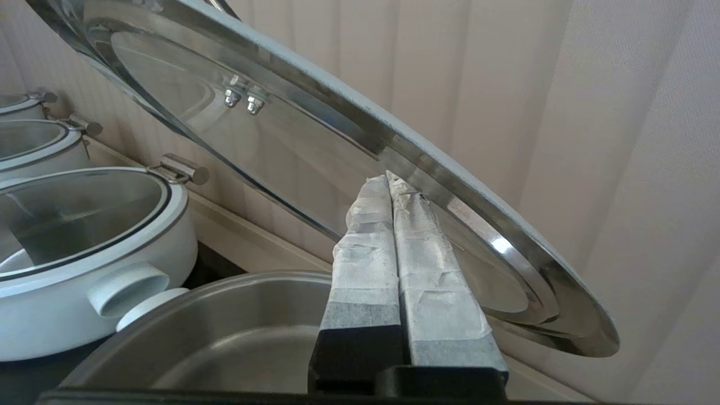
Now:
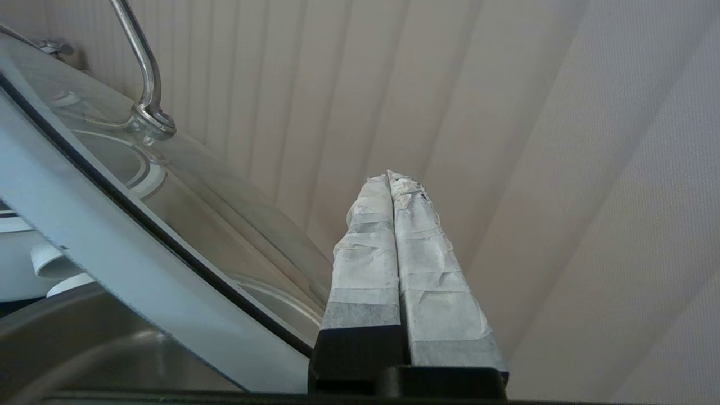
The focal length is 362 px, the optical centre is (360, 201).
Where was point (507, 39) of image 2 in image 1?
out of view
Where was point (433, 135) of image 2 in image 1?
[448, 88]
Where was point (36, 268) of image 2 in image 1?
[97, 308]
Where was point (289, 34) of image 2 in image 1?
[278, 24]
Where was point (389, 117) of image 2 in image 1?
[400, 81]
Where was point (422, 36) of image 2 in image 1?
out of view
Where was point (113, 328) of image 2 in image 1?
[189, 343]
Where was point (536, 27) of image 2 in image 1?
out of view
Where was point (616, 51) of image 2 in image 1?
out of view
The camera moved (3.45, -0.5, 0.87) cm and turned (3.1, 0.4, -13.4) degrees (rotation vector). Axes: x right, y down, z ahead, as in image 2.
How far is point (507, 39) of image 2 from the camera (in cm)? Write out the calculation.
In image 1: out of view, so can't triangulate
Estimated depth ≈ 28.8 cm
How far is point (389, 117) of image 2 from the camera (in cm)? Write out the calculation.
In image 1: (400, 81)
Lens distortion: small
Corrected for the turn = (400, 81) rotated by (-3.1, -0.4, 13.4) degrees = (421, 114)
Parallax in x = 421 − 389 = 32 px
Pixels from centre = 421 − 360 = 61 px
Depth = (focal length × move right − pixels from centre × move ahead) ÷ parallax = (362 × 3.45 − 61 × 0.87) ÷ 32 = (1248.9 − 53.07) ÷ 32 = 1195.83 ÷ 32 = 37.4 cm
